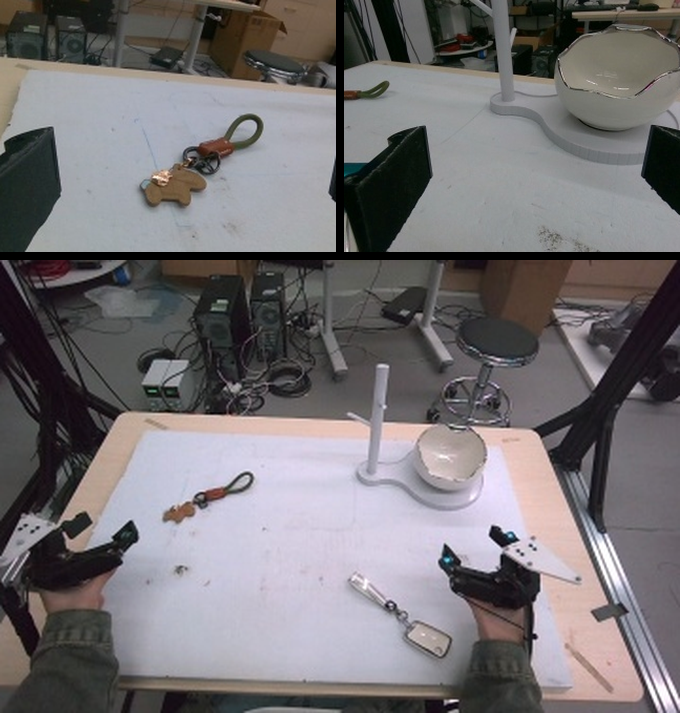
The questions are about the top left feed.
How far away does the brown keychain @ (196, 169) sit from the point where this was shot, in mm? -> 271 mm
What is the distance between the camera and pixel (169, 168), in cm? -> 26.7 cm
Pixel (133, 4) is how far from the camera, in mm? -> 2080 mm
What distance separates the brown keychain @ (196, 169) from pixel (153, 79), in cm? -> 20.0 cm
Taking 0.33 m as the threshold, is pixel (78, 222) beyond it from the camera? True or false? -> false
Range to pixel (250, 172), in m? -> 0.288 m
